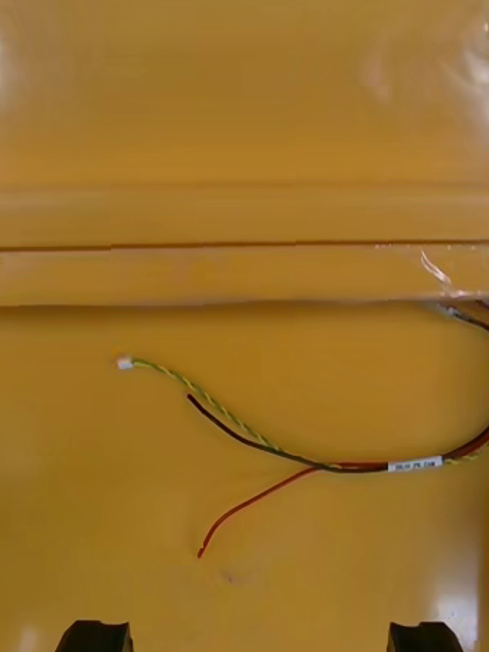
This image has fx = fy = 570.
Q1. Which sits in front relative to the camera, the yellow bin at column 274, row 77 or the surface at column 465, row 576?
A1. the yellow bin at column 274, row 77

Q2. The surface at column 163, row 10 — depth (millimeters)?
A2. 211 mm

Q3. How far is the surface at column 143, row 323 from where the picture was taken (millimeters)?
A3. 229 mm

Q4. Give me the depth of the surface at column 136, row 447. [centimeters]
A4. 23.8 cm

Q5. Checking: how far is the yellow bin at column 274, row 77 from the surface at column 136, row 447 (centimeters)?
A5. 15.5 cm

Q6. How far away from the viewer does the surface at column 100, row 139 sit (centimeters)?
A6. 21.8 cm

